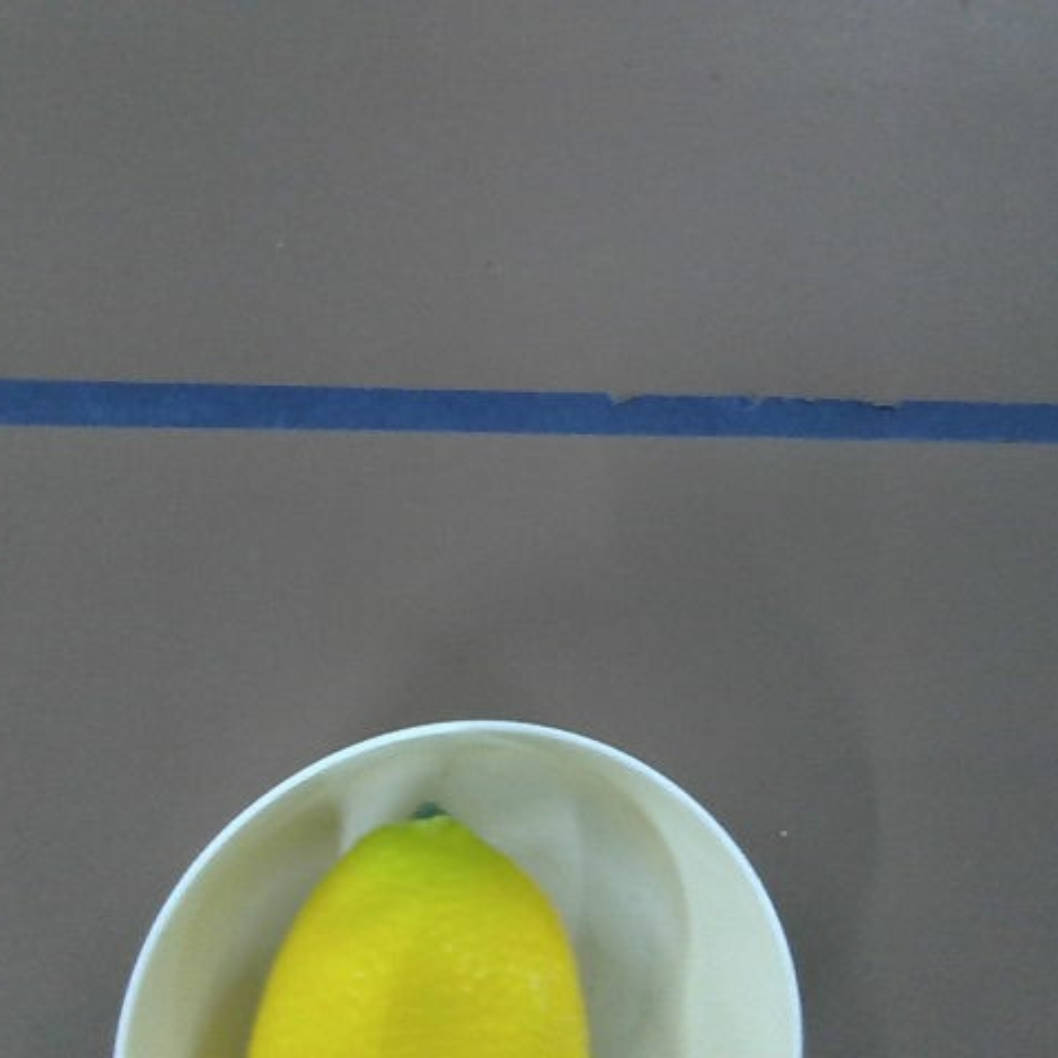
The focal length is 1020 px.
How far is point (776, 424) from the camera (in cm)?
24.2
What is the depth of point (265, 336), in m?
0.229
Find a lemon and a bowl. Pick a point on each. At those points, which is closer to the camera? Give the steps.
Lemon: pixel (419, 959), depth ≈ 16.1 cm
Bowl: pixel (759, 913), depth ≈ 19.2 cm
Depths: 16.1 < 19.2
Closer to the camera: lemon
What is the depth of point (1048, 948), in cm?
24.3
